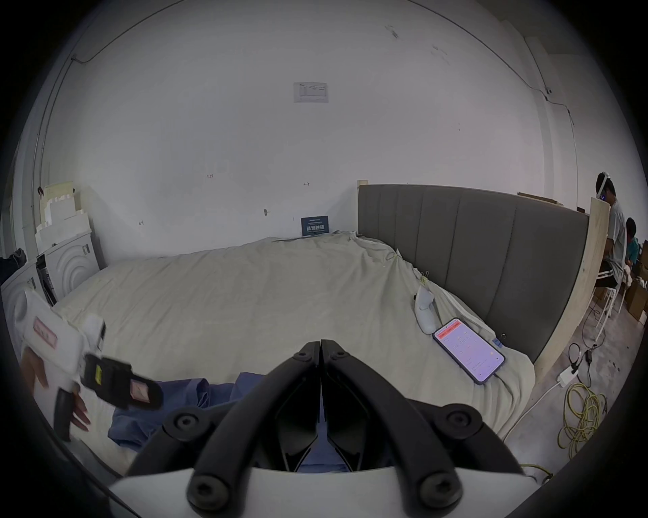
<question>Can you tell how far the spot at [463, 309] is from the camera?
A: 69 cm
B: 36 cm</question>
<answer>B</answer>
<question>Judging from the image, how far is the spot at [288, 307] from the spot at [463, 309]?
A: 85 cm
B: 44 cm</question>
<answer>B</answer>
<question>I want to know how far the spot at [324, 336] is from the spot at [452, 188].
A: 101 cm
B: 207 cm
C: 49 cm</question>
<answer>C</answer>
